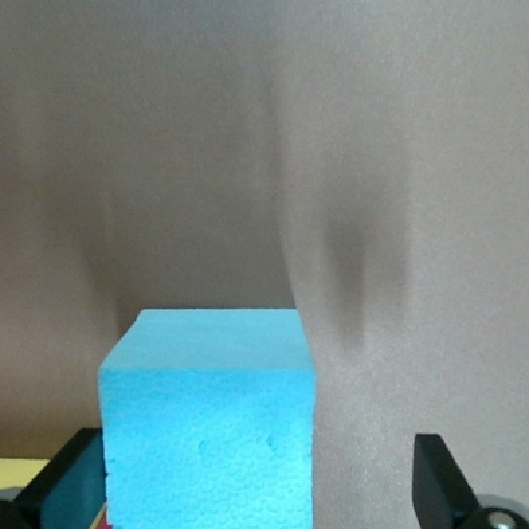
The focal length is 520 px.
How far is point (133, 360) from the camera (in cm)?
13.9
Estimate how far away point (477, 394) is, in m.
0.207
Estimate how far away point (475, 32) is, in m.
0.184
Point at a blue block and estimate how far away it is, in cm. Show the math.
Location: (207, 388)
Opposite edges: (104, 437), (312, 433)
Apparent size = √((312 - 104)² + (437 - 433)²) = 208 px
Physical size ≈ 5.5 cm
Depth = focal length · physical size / apparent size = 520 · 5.5 / 208 = 13.8 cm
